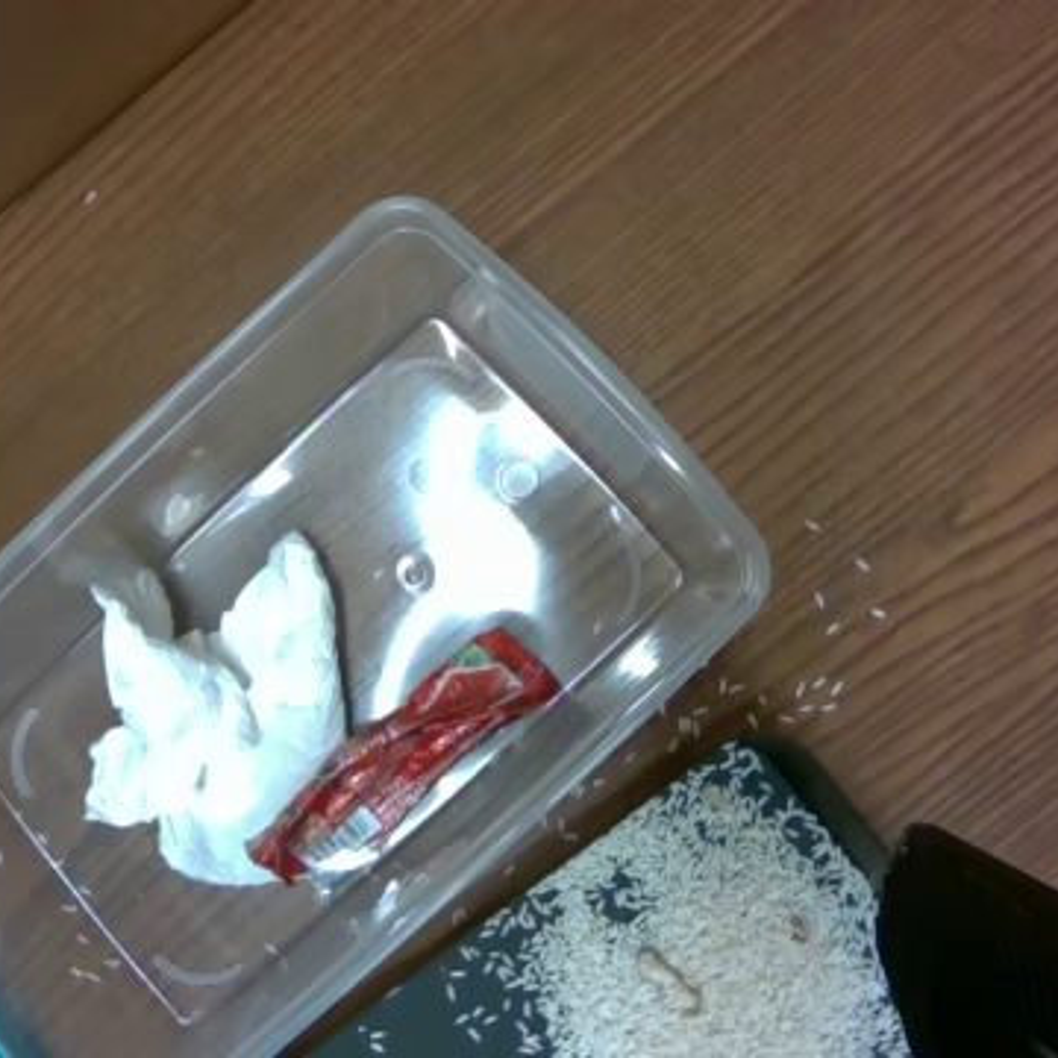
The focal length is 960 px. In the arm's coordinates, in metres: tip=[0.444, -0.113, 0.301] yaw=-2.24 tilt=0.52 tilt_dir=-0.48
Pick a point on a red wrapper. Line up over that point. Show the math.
Red wrapper: pixel (492, 686)
Going straight down, the gripper lands at: (503, 669)
Gap right in the image ≈ -0.004 m
Gap up in the image ≈ -0.007 m
Image right, in the arm's axes = (cos(yaw), sin(yaw)) = (cos(-2.24), sin(-2.24)) = (-0.620, -0.784)
Image up, in the arm's axes = (-sin(yaw), cos(yaw)) = (0.784, -0.620)
Move = gap right × image right + gap up × image up = -0.004 × (-0.620, -0.784) + (-0.007) × (0.784, -0.620) = (-0.003, 0.007) m
Target = tip + move = (0.444, -0.113) + (-0.003, 0.007) = (0.441, -0.106) m
Distance to move = √((-0.003)² + 0.007²) = 0.008 m
Already lined up (within 0.02 m)? 0.008 < 0.02, so yes
